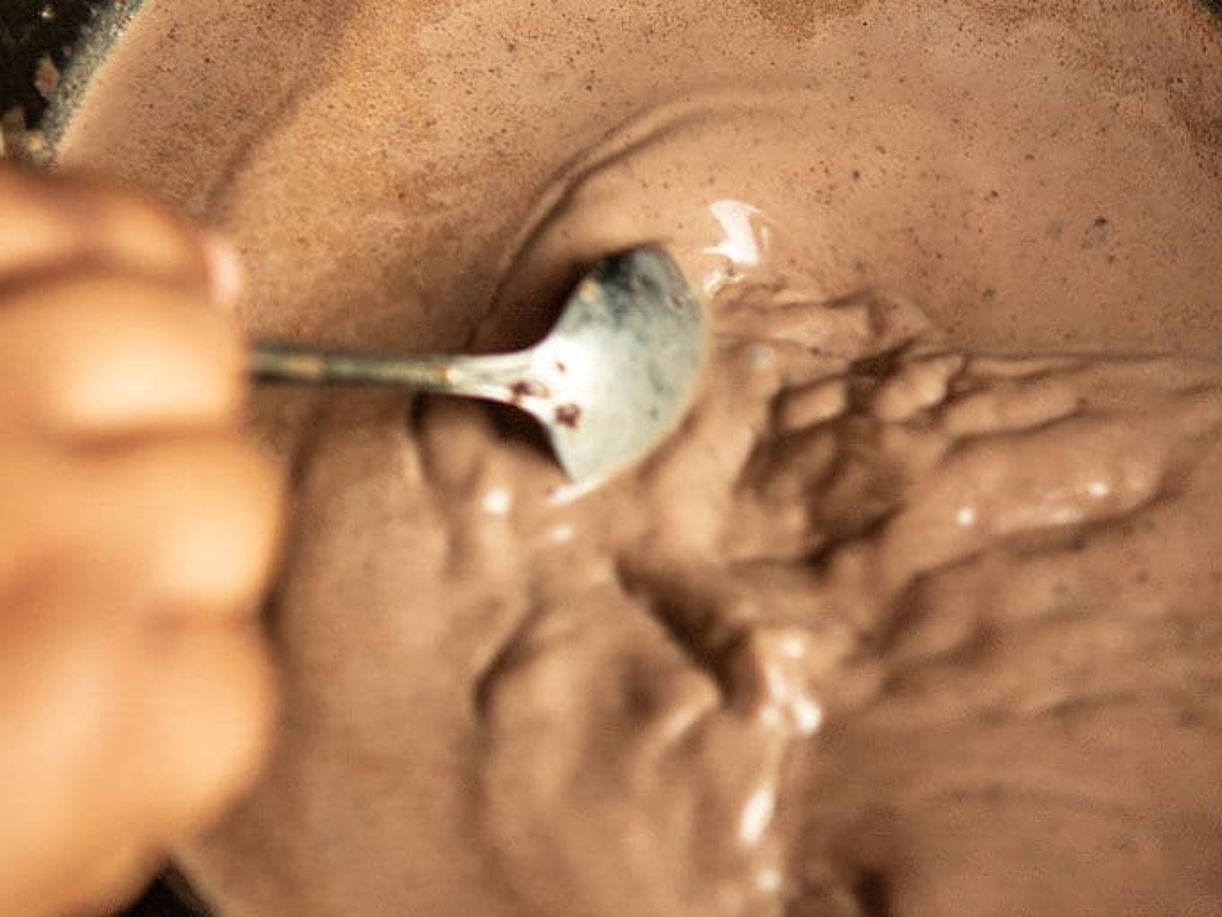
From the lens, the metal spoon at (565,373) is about 23.0 inches away.
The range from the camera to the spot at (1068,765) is 21.8 inches.
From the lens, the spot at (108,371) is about 17.4 inches away.
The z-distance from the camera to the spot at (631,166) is 25.0 inches.
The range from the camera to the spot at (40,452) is 17.1 inches.
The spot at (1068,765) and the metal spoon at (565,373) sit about 4.5 inches from each other.
